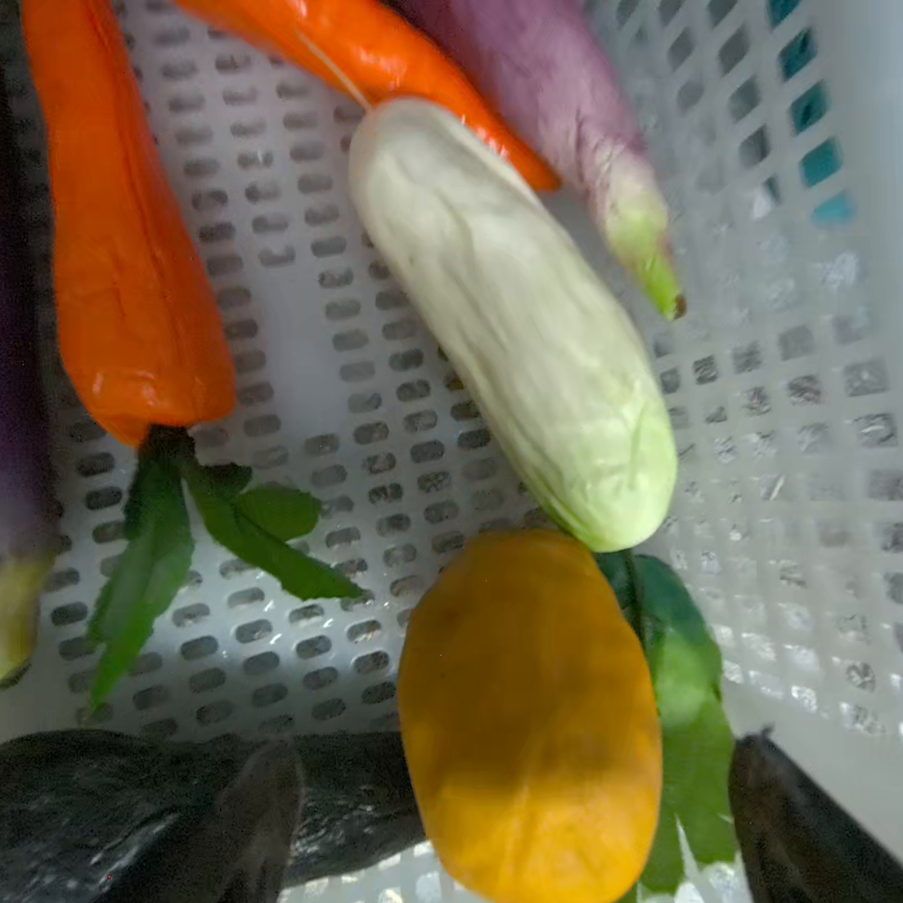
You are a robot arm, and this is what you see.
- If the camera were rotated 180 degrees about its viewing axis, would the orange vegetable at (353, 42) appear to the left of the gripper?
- No
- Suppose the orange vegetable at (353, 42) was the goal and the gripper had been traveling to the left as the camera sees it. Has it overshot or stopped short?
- Stopped short
